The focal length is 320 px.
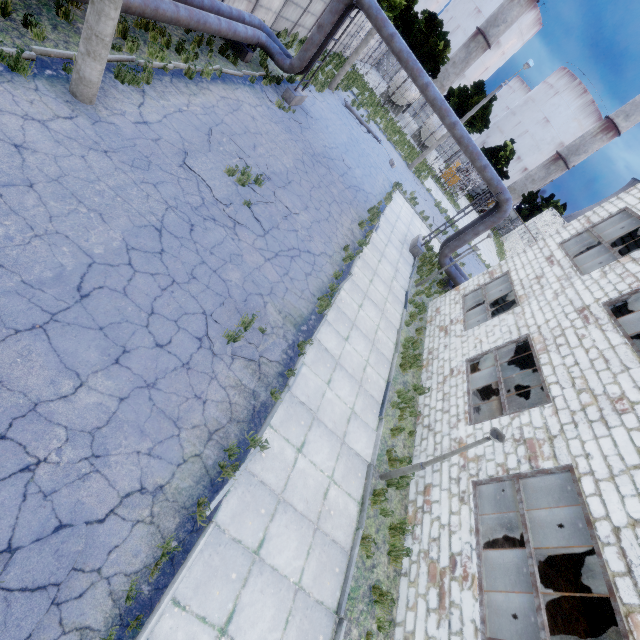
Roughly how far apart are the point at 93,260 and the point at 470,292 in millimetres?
13764

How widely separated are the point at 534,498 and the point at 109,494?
12.7 meters

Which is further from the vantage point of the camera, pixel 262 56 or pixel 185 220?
pixel 262 56

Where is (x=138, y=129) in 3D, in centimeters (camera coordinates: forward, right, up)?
(817, -463, 486)

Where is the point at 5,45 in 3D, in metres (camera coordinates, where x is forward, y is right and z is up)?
(6.69, -6.57, 5.74)

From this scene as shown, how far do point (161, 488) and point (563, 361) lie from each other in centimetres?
941

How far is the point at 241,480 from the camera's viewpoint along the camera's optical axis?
5770 millimetres

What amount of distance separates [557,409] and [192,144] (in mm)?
11888

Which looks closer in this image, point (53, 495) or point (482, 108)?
point (53, 495)

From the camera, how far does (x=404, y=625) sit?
20.9 ft

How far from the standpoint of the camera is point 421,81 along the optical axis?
1396cm

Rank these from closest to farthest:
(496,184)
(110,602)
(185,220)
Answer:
(110,602)
(185,220)
(496,184)

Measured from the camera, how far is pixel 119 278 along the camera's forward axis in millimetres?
5996

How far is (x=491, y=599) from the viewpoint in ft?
27.1

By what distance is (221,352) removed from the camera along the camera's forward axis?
6723mm

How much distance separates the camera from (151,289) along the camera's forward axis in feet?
20.8

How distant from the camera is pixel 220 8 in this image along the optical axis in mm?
12688

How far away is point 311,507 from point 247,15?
19.4 meters

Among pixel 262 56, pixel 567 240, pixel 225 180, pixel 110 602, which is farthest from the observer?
pixel 262 56

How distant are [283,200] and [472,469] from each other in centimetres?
999

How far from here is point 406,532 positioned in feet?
25.0

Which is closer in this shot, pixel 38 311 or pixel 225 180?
pixel 38 311

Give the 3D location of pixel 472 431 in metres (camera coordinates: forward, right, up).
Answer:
(8.65, 4.12, -3.01)
